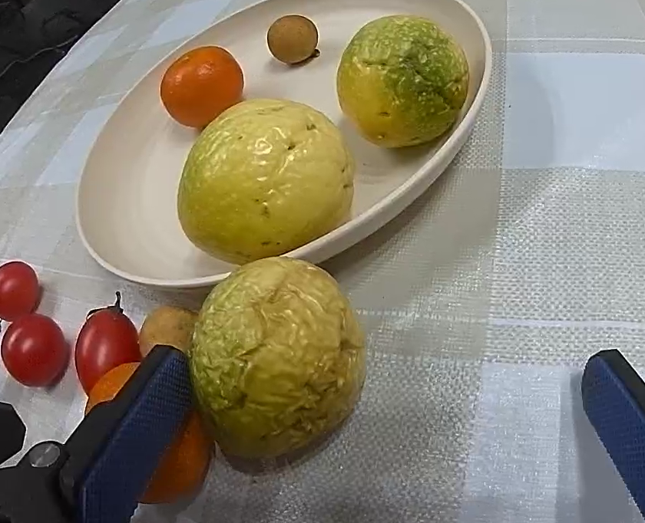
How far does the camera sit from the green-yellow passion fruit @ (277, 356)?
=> 4.3 in
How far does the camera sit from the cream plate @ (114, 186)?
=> 8.9 in
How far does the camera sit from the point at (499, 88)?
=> 7.6 in
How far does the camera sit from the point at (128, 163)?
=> 9.4 in
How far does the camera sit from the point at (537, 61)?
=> 7.6 in
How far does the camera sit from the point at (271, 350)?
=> 4.3 in
